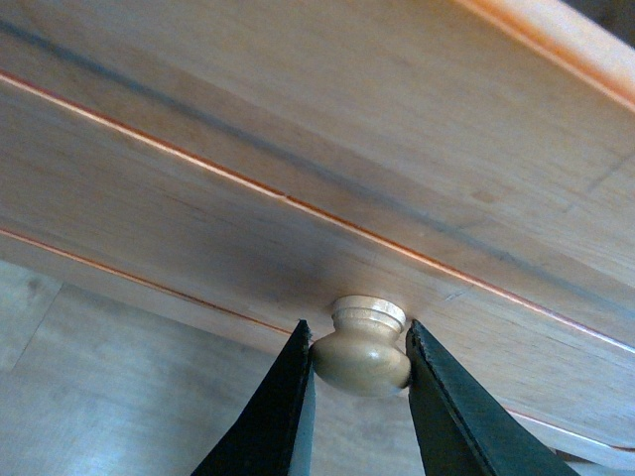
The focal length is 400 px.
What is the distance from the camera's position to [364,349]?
0.268 feet

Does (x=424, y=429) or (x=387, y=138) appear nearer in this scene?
(x=387, y=138)

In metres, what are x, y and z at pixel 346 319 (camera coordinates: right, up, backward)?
(0.006, -0.017, -0.088)

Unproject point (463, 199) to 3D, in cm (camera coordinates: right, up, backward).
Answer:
(2.2, 0.7, -6.0)

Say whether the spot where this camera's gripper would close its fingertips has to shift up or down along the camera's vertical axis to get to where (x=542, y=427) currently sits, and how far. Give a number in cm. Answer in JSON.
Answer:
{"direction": "down", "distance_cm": 5.3}

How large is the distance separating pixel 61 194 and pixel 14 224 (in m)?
0.038

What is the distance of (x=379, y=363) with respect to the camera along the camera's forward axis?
0.269 ft

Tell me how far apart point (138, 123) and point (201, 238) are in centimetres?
2.7

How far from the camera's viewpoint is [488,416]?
67 mm

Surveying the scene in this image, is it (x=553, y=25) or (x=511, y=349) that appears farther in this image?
(x=511, y=349)

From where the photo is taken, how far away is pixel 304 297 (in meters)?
0.097

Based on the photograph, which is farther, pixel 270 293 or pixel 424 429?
pixel 270 293

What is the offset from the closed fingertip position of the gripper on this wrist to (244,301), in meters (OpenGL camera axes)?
(-0.029, 0.005, -0.013)

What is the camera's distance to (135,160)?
6.4 centimetres

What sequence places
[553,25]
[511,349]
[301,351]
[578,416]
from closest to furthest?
1. [553,25]
2. [301,351]
3. [511,349]
4. [578,416]

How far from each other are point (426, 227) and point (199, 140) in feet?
0.128

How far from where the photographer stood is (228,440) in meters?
0.061

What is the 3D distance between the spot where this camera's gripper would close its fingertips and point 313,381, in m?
0.021

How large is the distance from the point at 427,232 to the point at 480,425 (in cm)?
3.3

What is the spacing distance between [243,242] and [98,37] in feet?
0.133

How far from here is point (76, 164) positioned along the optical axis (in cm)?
6.8

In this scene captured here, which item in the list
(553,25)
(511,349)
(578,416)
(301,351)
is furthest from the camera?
(578,416)

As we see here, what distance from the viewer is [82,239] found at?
0.102m

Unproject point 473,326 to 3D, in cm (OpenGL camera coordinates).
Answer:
(3.7, -2.0, -9.3)

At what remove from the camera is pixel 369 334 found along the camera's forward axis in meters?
0.084

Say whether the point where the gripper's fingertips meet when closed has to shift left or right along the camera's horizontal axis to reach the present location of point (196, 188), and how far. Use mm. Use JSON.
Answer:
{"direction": "left", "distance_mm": 28}

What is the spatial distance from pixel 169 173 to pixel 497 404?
6.9 centimetres
